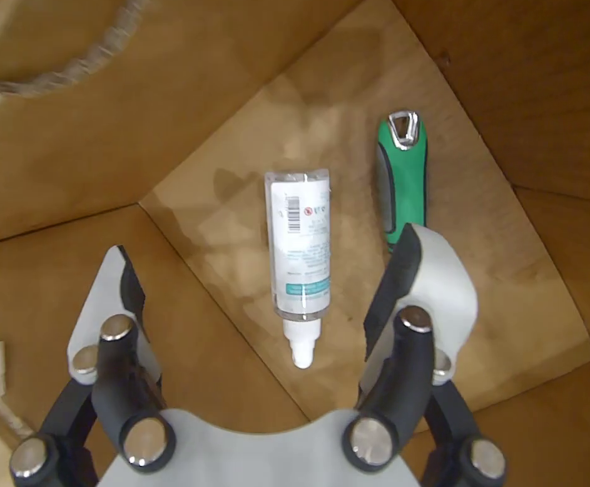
What's the distance from my viewpoint to the spot at column 55, row 165?
(A) 19.3 centimetres
(B) 31.3 centimetres
(C) 11.9 centimetres
C
Which is at less depth: the spot at column 14, row 320 or the spot at column 289, row 387?
(A) the spot at column 289, row 387
(B) the spot at column 14, row 320
B
The spot at column 401, row 119 is less than 30 centimetres from camera, true?
(A) No
(B) Yes
B
